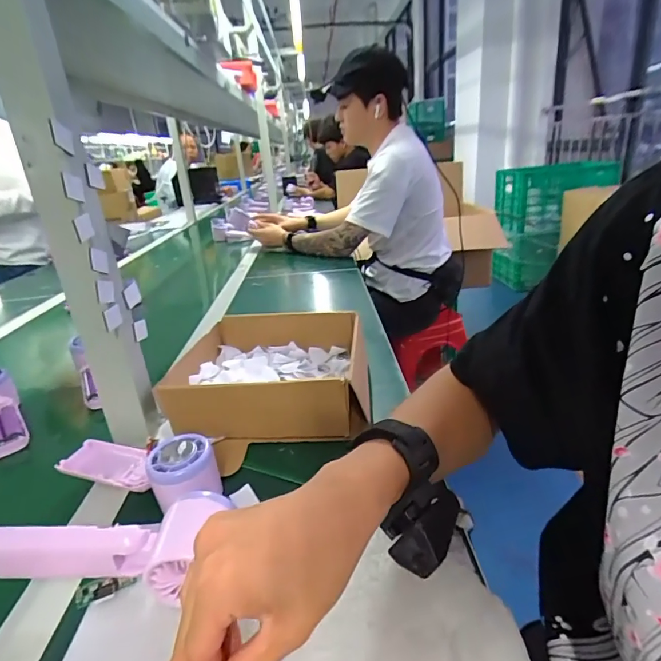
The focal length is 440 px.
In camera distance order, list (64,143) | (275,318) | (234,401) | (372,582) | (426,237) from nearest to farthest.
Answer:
(372,582) < (64,143) < (234,401) < (275,318) < (426,237)

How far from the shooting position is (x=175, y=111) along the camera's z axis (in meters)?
1.87

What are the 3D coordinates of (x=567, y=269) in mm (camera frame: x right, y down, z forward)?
(144, -37, 266)

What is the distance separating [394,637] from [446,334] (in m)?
1.30

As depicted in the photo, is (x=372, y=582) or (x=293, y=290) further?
(x=293, y=290)

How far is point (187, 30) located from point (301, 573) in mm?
1111

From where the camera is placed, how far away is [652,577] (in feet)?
0.69

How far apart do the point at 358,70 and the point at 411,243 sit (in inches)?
20.16

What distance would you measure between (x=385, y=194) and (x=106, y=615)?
3.740 ft

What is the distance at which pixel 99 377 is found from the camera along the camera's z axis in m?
0.43

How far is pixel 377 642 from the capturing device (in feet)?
0.88

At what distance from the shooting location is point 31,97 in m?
0.34

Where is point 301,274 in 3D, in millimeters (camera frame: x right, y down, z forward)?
(-73, -140, 1099)

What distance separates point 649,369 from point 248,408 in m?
0.35

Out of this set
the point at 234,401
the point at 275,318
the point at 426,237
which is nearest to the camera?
the point at 234,401

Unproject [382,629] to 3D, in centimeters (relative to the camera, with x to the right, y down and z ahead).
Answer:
(3.3, 18.8, 27.5)

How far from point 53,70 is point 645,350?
138.0 cm

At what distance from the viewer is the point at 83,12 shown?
2.768ft

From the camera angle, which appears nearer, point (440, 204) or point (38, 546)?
point (38, 546)

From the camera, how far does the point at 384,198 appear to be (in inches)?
48.50

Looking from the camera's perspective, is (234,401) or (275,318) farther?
(275,318)

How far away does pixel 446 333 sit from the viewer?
1504 mm

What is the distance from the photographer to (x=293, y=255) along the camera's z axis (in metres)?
1.35
